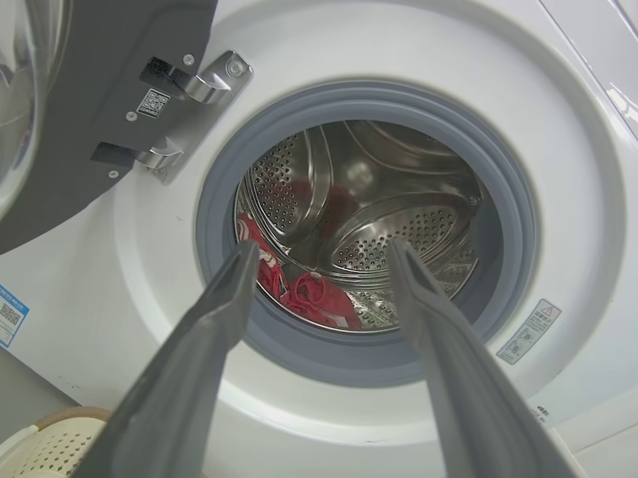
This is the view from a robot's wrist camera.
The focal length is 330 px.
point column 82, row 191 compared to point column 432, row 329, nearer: point column 432, row 329
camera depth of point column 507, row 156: 28 centimetres
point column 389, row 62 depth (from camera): 26 centimetres
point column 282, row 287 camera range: 56 centimetres
